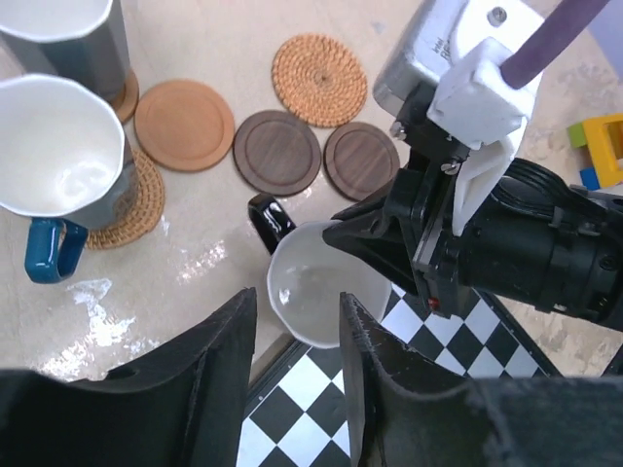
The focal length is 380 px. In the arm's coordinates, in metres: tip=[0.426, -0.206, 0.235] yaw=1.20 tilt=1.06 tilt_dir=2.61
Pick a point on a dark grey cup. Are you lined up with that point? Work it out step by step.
Dark grey cup: pixel (93, 58)
Spot straight below the gripper: (238, 306)
Gap right in the image ≈ -0.114 m
Gap up in the image ≈ 0.162 m
Image right, in the arm's axes = (cos(yaw), sin(yaw)) = (cos(1.20), sin(1.20)) = (0.362, 0.932)
Image up, in the arm's axes = (-sin(yaw), cos(yaw)) = (-0.932, 0.362)
Move = gap right * image right + gap up * image up = -0.114 * (0.362, 0.932) + 0.162 * (-0.932, 0.362) = (-0.192, -0.048) m
Target = tip + move = (0.426, -0.206) + (-0.192, -0.048) = (0.234, -0.254) m
Length of the move = sqrt((-0.192)^2 + (-0.048)^2) = 0.198 m
Lined up (within 0.02 m)? 0.198 >= 0.02, so no
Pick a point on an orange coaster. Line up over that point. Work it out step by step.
Orange coaster: pixel (185, 126)
Spot straight below the gripper: (238, 306)
Gap right in the image ≈ -0.057 m
Gap up in the image ≈ 0.164 m
Image right, in the arm's axes = (cos(yaw), sin(yaw)) = (cos(1.20), sin(1.20)) = (0.362, 0.932)
Image up, in the arm's axes = (-sin(yaw), cos(yaw)) = (-0.932, 0.362)
Move = gap right * image right + gap up * image up = -0.057 * (0.362, 0.932) + 0.164 * (-0.932, 0.362) = (-0.173, 0.006) m
Target = tip + move = (0.426, -0.206) + (-0.173, 0.006) = (0.253, -0.200) m
Length of the move = sqrt((-0.173)^2 + 0.006^2) = 0.173 m
Already lined up (within 0.02 m)? 0.173 >= 0.02, so no
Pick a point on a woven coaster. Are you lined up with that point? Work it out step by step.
Woven coaster: pixel (318, 77)
Spot straight below the gripper: (238, 306)
Gap right in the image ≈ 0.074 m
Gap up in the image ≈ 0.243 m
Image right, in the arm's axes = (cos(yaw), sin(yaw)) = (cos(1.20), sin(1.20)) = (0.362, 0.932)
Image up, in the arm's axes = (-sin(yaw), cos(yaw)) = (-0.932, 0.362)
Move = gap right * image right + gap up * image up = 0.074 * (0.362, 0.932) + 0.243 * (-0.932, 0.362) = (-0.200, 0.157) m
Target = tip + move = (0.426, -0.206) + (-0.200, 0.157) = (0.226, -0.049) m
Length of the move = sqrt((-0.200)^2 + 0.157^2) = 0.254 m
Lined up (within 0.02 m)? 0.254 >= 0.02, so no
